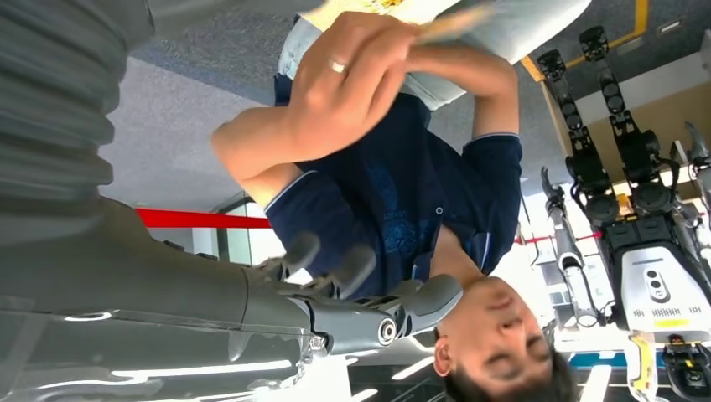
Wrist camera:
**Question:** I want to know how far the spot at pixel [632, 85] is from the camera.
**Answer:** 3.22 m

